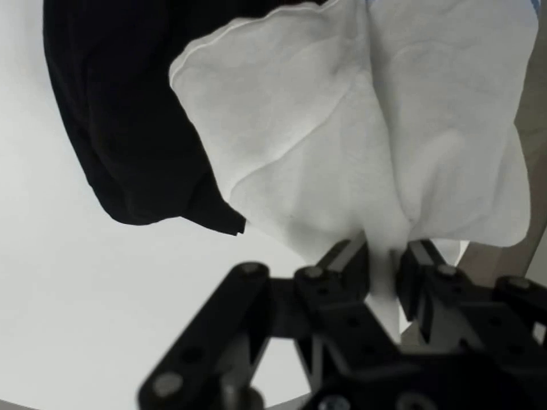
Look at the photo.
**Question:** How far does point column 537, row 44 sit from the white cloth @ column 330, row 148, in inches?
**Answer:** About 51.1 in.

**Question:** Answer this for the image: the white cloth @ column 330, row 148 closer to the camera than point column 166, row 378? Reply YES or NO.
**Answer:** NO.

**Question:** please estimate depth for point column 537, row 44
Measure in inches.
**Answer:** I'd say 45.0 in.

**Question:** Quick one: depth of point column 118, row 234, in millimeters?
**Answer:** Roughly 531 mm.

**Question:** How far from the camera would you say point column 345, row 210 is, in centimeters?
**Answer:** Roughly 15.6 cm.

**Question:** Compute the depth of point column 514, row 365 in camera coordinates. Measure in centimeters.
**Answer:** About 8.2 cm from the camera.

